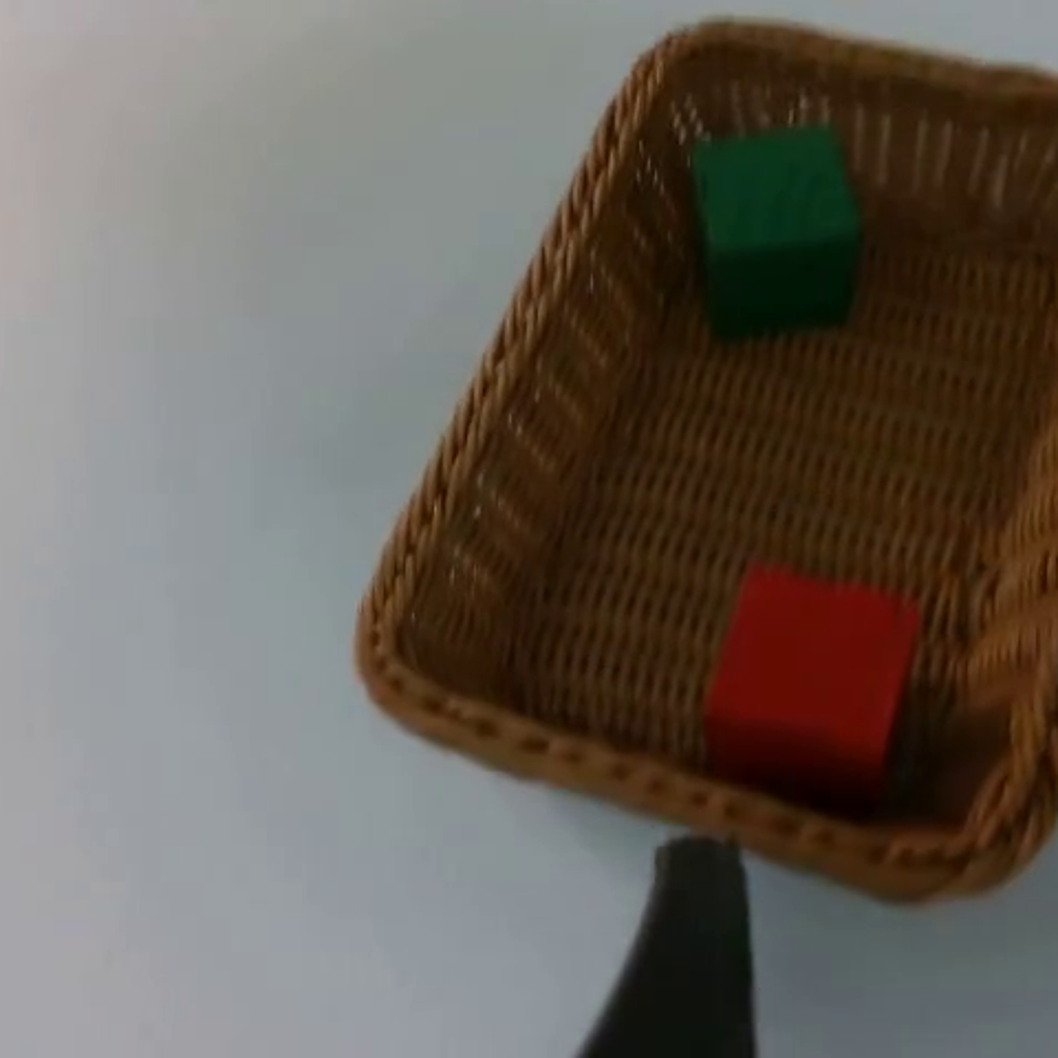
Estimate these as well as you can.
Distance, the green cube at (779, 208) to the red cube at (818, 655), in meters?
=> They're about 0.159 meters apart.
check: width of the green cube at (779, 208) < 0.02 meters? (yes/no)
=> No
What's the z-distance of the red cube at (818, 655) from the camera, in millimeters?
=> Roughly 357 millimeters from the viewpoint.
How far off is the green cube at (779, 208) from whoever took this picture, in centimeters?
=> Looks like 43.4 centimeters.
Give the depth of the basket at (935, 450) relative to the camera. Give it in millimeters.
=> It's about 448 millimeters away.
